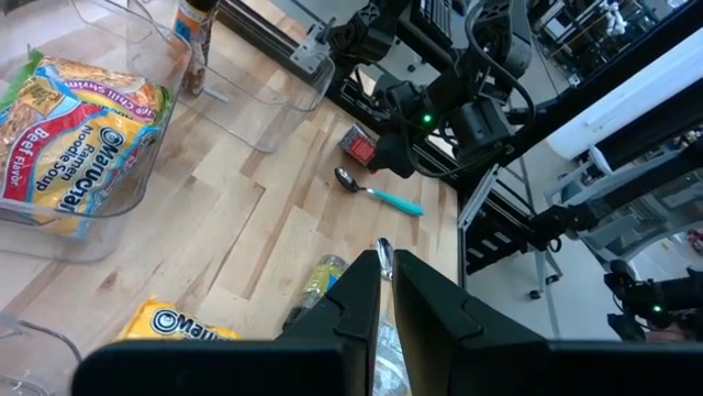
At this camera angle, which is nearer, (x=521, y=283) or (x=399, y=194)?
(x=399, y=194)

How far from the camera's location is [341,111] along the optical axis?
696mm

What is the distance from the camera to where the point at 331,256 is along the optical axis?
0.442 meters

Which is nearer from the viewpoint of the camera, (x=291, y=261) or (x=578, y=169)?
(x=291, y=261)

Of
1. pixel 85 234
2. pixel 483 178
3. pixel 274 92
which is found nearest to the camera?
pixel 85 234

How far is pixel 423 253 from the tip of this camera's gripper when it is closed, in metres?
0.513

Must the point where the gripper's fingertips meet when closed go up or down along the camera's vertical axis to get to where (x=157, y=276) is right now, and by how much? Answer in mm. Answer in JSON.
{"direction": "down", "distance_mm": 56}

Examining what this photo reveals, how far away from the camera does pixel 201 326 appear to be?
317mm

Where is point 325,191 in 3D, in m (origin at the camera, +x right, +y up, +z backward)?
(-0.045, 0.014, -0.553)

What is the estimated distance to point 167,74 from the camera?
459mm

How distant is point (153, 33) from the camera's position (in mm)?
436

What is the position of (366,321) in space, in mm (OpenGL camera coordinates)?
(2, -22, -64)

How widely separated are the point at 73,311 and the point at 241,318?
0.146m

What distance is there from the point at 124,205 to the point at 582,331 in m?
2.849

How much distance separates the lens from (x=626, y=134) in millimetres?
3478

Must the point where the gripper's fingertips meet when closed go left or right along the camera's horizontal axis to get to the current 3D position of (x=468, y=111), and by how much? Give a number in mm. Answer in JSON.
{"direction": "right", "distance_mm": 138}

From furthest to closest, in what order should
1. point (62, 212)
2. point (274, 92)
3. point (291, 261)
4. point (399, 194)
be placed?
point (399, 194) > point (274, 92) > point (291, 261) > point (62, 212)

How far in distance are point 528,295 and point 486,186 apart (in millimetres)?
1887

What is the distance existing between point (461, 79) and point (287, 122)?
11.03 inches

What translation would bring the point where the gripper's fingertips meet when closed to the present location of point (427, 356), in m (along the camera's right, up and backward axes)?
(0.005, -0.013, 0.036)

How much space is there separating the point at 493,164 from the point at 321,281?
478 millimetres

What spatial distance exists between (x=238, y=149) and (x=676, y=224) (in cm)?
239.3

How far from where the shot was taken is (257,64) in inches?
24.60

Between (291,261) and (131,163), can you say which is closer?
(131,163)

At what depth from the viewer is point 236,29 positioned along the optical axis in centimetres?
63.9

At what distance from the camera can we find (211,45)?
584 millimetres

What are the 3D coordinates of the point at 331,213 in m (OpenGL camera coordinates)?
(-0.035, -0.019, -0.535)
